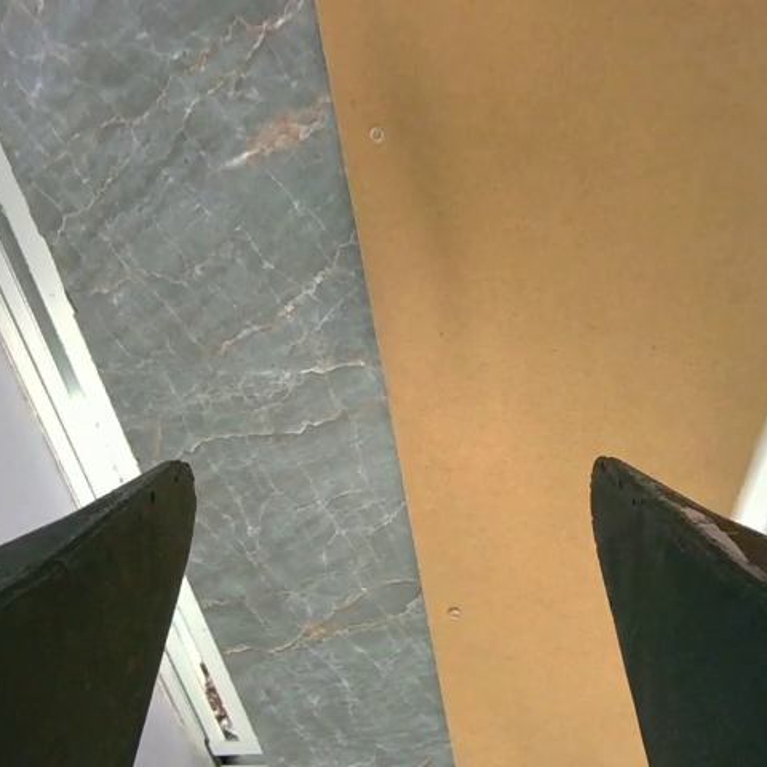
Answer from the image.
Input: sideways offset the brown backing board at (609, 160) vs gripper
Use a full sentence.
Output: I need to move sideways to line up with the brown backing board at (609, 160), and the move is 68 mm right.
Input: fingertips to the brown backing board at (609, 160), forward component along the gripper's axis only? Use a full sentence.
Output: The gripper's remaining advance to be level with the brown backing board at (609, 160) is 107 mm.
